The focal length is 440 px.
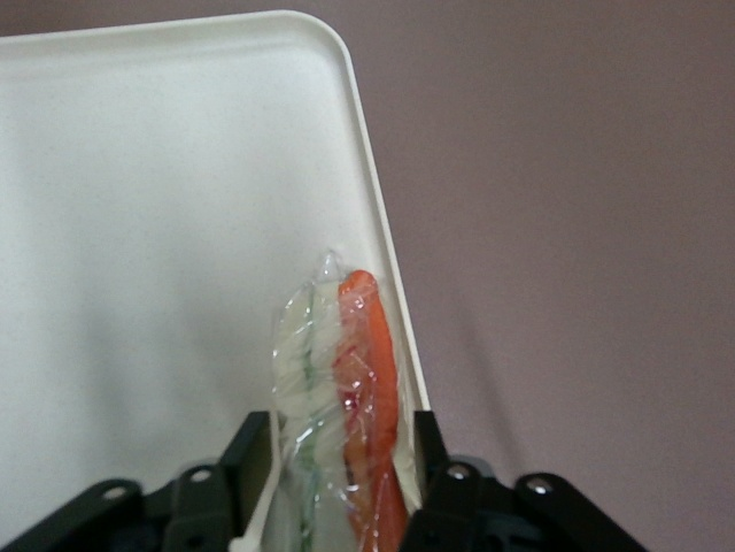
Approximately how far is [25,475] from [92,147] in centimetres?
15.3

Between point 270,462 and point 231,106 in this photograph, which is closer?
point 270,462

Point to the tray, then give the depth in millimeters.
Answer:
[173,173], 222 millimeters

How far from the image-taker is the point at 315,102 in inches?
9.36

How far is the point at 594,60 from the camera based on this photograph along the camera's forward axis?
26.5cm

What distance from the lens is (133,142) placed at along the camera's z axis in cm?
22.3

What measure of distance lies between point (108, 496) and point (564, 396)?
198 mm

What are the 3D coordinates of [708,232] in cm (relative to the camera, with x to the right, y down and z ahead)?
(19.0, -2.5, 24.8)

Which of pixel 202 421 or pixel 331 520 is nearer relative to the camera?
pixel 331 520

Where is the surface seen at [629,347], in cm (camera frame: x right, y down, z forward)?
(13.4, 3.7, 22.9)

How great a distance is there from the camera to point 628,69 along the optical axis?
26.6 cm

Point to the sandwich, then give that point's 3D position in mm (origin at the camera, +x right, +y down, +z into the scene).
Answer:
(346, 368), at (-11, 37, 180)

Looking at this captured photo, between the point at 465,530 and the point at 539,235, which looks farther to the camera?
the point at 539,235

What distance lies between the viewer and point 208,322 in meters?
0.21

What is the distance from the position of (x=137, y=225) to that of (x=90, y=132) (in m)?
0.06

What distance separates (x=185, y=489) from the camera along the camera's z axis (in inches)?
3.94

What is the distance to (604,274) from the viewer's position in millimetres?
236

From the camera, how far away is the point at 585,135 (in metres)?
0.25

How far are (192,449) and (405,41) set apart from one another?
241 millimetres
